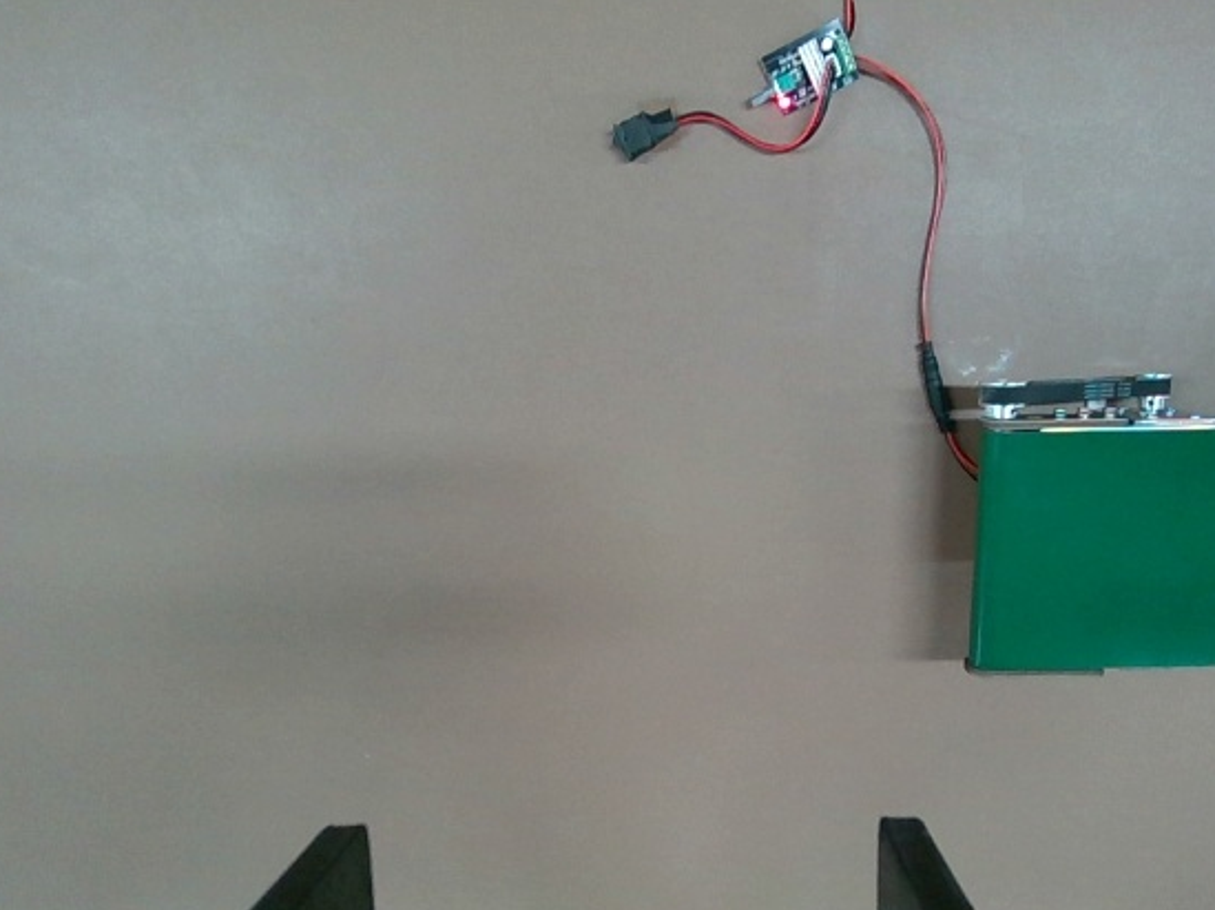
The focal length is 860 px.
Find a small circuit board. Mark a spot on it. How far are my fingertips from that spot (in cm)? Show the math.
Where the fingertips would meet: at (630, 841), depth: about 16.4 cm
Small circuit board: at (797, 65), depth: about 50.5 cm
Ahead = object depth - fingertip depth = 50.5 - 16.4 = 34.1 cm
Right of the fingertips: about 7.8 cm
Down from the fingertips: about -32.9 cm
Total distance = sqrt(ahead^2 + right^2 + down^2) = sqrt(34.1^2 + 7.8^2 + (-32.9)^2) = 48.0 cm
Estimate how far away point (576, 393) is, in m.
0.562
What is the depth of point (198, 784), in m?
0.639
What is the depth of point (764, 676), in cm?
60.6
